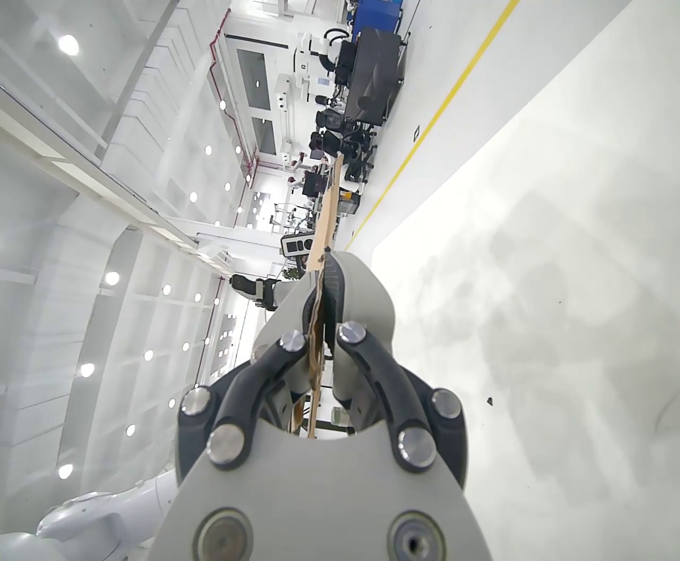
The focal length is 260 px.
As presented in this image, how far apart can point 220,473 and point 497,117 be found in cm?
152.1

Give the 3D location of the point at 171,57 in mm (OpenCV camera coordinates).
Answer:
(-2601, -3334, 3682)

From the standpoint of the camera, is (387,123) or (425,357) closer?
(425,357)

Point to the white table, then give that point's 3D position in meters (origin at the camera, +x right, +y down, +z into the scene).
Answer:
(532, 264), at (0.188, -0.003, 0.232)

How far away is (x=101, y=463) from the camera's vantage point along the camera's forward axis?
3.41 m

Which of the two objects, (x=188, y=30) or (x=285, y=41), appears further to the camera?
(x=285, y=41)

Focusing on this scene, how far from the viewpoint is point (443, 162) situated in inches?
60.11

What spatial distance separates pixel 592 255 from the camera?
0.18 meters

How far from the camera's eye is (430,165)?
1672 millimetres

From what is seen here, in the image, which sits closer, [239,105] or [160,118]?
[160,118]

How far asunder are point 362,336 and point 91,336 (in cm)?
515.2

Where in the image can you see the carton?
(330,206)

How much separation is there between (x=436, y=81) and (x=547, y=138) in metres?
2.04

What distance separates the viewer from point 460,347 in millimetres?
318

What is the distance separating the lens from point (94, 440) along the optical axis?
330.9 centimetres

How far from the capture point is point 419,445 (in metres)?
0.05

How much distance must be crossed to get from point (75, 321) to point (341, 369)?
188.36 inches

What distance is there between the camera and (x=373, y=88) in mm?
2333

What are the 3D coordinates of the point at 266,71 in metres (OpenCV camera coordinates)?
(-1.444, -4.092, 5.047)
